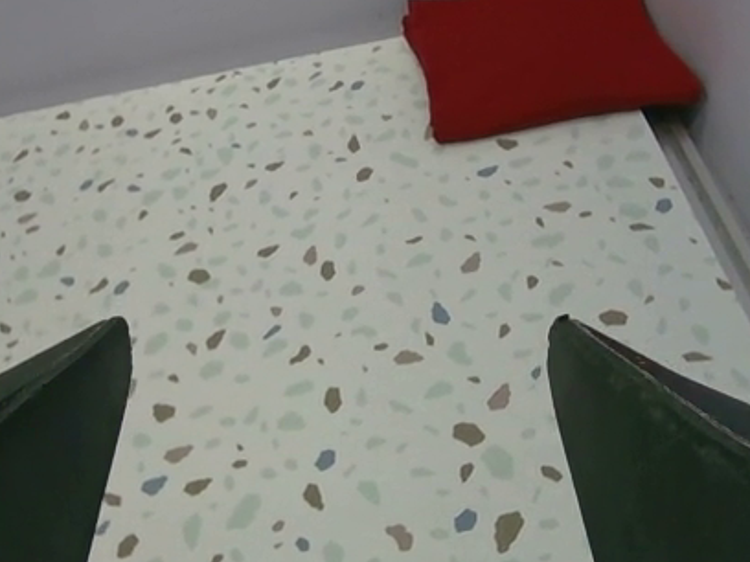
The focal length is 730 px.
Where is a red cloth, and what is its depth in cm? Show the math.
Pixel: (535, 54)
Opposite edges: (425, 72), (658, 34)
Apparent size = √((658 − 425)² + (72 − 34)²) = 236 px
True size ≈ 23.0 cm
Depth = focal length × true size / apparent size = 730 × 23.0 / 236 = 71.1 cm
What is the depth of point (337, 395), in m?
0.52
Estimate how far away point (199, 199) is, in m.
0.68
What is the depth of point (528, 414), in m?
0.48
